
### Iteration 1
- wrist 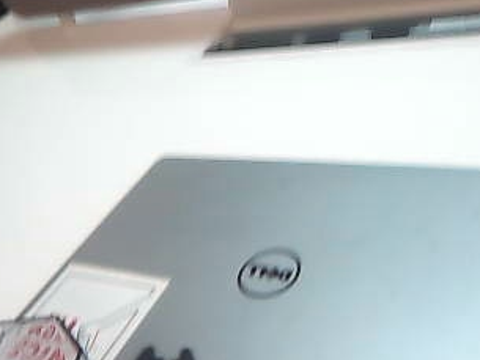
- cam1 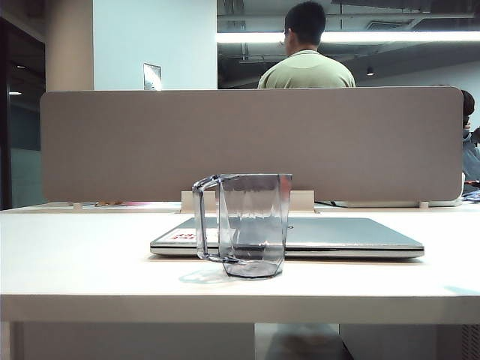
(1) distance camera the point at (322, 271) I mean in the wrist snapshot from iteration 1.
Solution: 17.0 inches

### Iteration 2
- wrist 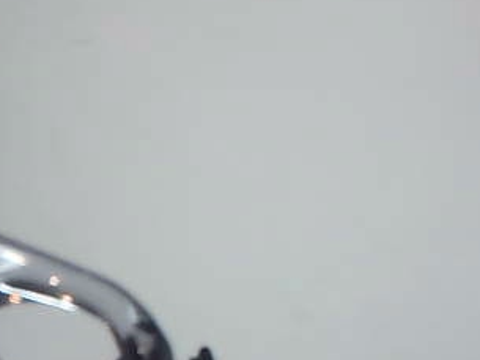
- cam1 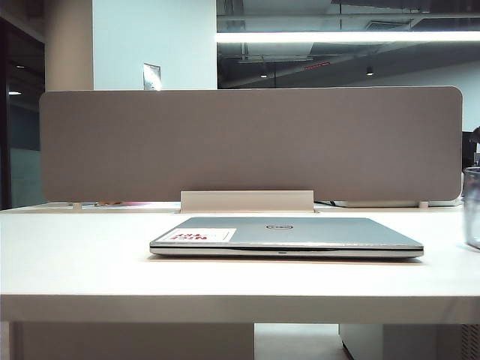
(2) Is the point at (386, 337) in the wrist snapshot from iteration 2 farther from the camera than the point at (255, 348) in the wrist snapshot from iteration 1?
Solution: no
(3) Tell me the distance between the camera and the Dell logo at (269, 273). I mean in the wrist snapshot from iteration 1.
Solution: 17.6 inches
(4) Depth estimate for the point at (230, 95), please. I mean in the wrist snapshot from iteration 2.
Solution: 10.2 inches
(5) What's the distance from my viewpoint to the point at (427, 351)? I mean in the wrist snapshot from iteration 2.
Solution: 7.3 inches
